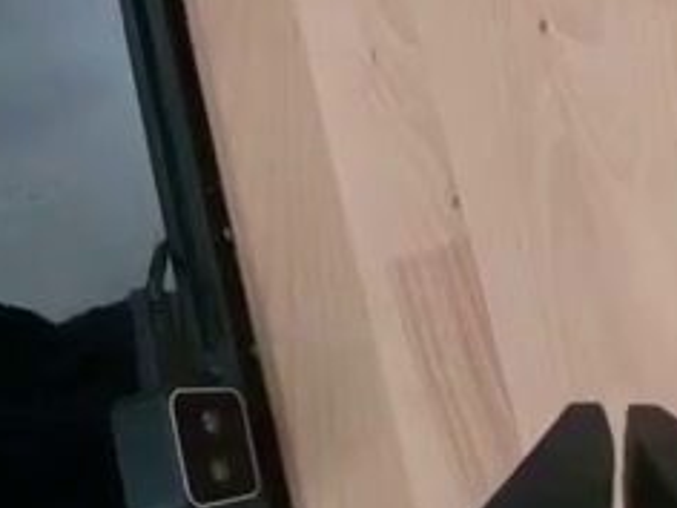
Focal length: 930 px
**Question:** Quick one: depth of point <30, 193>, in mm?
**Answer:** 1465 mm

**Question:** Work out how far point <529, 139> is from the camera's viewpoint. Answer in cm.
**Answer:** 36.5 cm

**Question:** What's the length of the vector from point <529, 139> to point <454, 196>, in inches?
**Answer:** 1.5 in

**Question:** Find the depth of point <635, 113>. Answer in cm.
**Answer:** 35.0 cm

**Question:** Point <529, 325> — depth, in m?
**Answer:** 0.354 m

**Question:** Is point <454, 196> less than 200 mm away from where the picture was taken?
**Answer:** Nope

